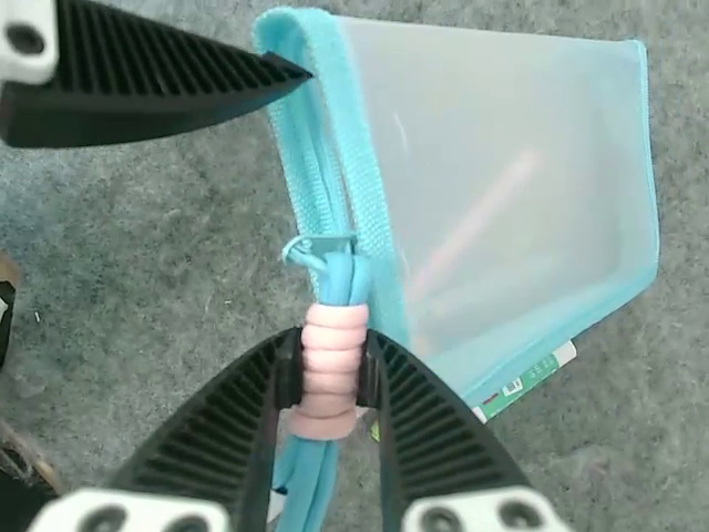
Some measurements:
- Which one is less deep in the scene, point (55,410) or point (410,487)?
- point (410,487)
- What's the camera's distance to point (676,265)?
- about 28.2 centimetres
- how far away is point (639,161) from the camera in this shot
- about 27.9 centimetres
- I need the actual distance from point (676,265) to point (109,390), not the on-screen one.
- about 31.1 centimetres
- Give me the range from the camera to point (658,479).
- about 28.1 centimetres
